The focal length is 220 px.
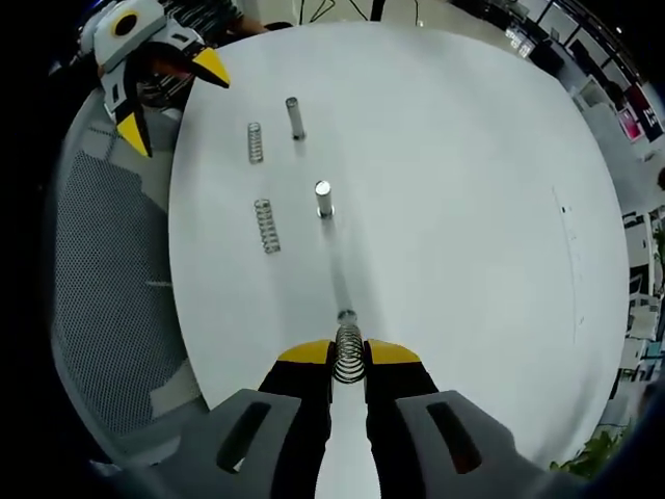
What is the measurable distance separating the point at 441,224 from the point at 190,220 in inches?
10.72

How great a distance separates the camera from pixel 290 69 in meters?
0.245

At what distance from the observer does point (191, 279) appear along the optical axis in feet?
0.640

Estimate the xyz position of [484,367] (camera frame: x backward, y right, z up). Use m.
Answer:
(-0.186, 0.166, -0.138)

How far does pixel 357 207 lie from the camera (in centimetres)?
21.1

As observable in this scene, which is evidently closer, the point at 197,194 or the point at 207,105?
the point at 197,194

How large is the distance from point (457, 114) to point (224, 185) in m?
0.319

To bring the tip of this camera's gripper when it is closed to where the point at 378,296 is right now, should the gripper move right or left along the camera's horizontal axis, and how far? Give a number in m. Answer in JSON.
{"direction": "right", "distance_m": 0.031}

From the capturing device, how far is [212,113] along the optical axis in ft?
0.755

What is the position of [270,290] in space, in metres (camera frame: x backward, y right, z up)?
(-0.196, -0.065, -0.040)

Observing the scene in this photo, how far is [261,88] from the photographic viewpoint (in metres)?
0.237

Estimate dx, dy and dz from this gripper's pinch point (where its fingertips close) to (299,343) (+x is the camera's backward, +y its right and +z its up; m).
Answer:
(-0.063, -0.042, -0.027)

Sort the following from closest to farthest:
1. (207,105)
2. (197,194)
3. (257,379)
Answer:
(257,379), (197,194), (207,105)

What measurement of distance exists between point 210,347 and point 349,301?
15.5cm

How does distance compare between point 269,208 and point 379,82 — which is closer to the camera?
point 269,208

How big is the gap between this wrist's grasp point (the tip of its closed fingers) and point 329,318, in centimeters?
6.9

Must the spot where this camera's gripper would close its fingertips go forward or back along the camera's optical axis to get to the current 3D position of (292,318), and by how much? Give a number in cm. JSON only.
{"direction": "forward", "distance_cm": 6.7}

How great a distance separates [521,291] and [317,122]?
32.3 centimetres

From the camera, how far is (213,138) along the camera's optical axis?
22.3 centimetres

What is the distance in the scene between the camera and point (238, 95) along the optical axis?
9.28 inches

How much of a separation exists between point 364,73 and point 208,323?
0.378 m

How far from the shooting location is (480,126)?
23.9 cm

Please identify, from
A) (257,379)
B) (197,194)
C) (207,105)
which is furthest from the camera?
(207,105)

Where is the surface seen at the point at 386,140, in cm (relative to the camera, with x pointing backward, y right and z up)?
(-22.5, 5.1, 12.1)

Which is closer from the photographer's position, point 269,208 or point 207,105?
point 269,208

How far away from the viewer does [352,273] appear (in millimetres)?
201

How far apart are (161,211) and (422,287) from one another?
12.87 inches
